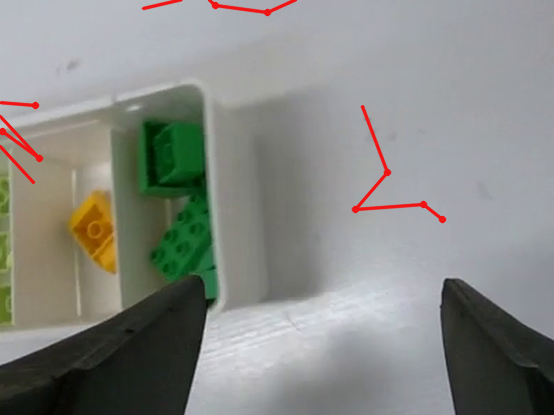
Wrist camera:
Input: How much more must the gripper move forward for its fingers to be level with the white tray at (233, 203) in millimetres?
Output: Around 142 millimeters.
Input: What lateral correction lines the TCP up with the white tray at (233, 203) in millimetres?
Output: 61 millimeters left.
